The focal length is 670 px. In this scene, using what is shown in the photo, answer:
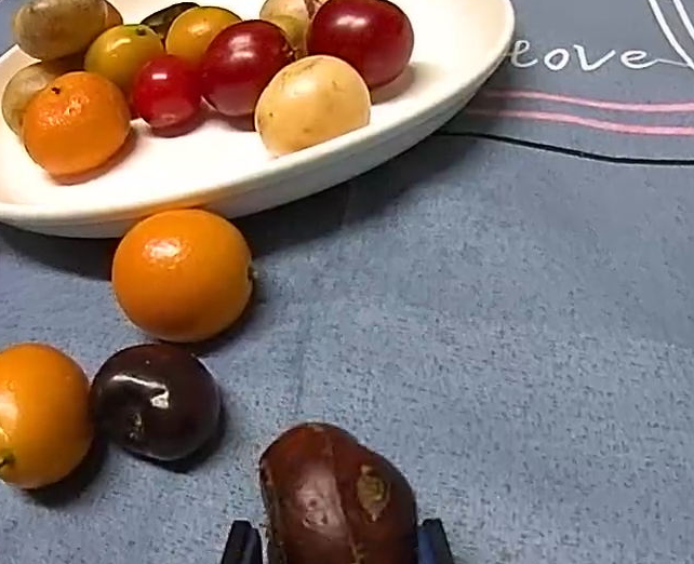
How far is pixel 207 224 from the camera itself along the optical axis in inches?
6.90

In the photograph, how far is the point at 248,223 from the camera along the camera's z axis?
0.722 feet

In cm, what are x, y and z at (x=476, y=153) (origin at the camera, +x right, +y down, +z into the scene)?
(4.6, -4.6, 23.2)

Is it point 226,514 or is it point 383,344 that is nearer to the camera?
point 226,514

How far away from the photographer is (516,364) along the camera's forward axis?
0.165 metres

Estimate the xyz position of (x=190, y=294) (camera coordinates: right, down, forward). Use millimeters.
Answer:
(-40, 3, 170)

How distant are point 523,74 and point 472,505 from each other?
0.650 feet

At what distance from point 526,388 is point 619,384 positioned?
0.024 meters

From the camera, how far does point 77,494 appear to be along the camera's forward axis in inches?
5.99

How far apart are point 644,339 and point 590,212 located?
0.177ft

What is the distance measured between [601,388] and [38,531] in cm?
14.6

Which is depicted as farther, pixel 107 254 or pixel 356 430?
pixel 107 254

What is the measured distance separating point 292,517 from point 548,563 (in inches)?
2.29

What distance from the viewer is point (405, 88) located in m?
0.263

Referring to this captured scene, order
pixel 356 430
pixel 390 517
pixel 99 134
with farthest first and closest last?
1. pixel 99 134
2. pixel 356 430
3. pixel 390 517

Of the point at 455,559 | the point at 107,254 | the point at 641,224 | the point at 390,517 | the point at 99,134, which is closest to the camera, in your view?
the point at 390,517

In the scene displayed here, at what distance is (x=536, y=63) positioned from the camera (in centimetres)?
27.7

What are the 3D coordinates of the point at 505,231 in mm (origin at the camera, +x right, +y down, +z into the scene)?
(48, -16, 200)

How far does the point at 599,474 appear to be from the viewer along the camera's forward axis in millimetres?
139

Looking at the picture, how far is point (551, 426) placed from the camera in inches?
5.94

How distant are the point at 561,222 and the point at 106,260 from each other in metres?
0.150

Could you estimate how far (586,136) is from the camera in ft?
0.767

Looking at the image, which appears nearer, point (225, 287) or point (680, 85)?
point (225, 287)
